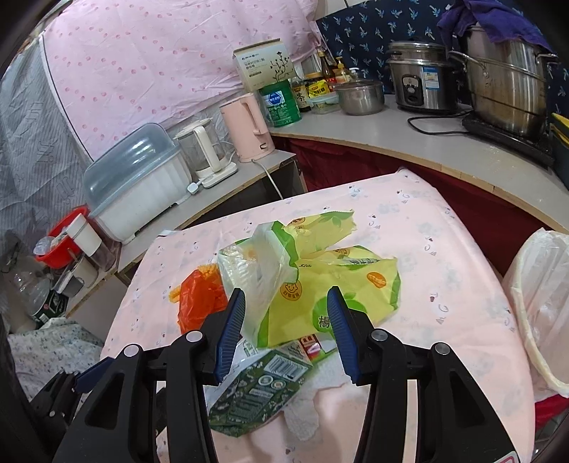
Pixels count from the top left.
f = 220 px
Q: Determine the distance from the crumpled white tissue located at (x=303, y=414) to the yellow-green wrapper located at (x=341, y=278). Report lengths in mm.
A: ~142 mm
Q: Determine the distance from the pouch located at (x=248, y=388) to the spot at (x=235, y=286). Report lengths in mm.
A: ~87 mm
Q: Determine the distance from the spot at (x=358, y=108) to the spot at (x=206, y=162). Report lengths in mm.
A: ~567 mm
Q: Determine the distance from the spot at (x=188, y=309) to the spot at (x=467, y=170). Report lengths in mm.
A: ~472 mm
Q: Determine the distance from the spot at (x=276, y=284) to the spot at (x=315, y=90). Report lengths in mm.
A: ~1020 mm
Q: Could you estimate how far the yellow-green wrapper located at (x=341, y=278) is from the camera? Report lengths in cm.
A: ~19.4 cm
